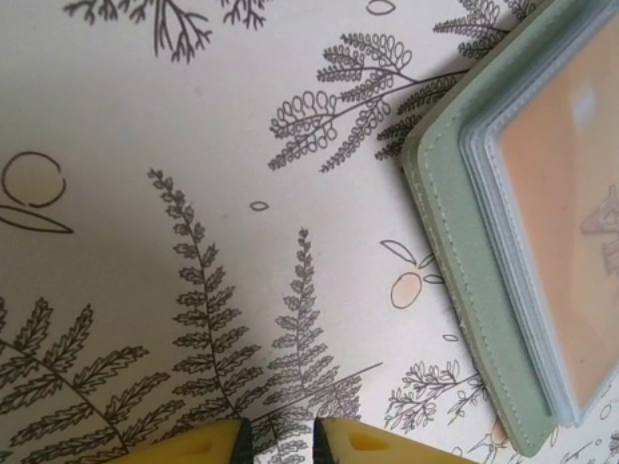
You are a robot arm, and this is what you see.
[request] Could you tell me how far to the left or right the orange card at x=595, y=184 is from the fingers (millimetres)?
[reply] The side-to-side move that centers the gripper on the orange card at x=595, y=184 is 69 mm to the right.
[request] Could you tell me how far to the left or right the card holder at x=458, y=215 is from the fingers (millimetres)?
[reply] The side-to-side move that centers the gripper on the card holder at x=458, y=215 is 32 mm to the right.
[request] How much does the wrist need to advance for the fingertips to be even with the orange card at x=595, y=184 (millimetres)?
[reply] Projected onto the approach axis, the distance from the fingertips to the orange card at x=595, y=184 comes to 39 mm.
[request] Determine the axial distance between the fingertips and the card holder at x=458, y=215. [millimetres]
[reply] Projected onto the approach axis, the distance from the fingertips to the card holder at x=458, y=215 comes to 18 mm.
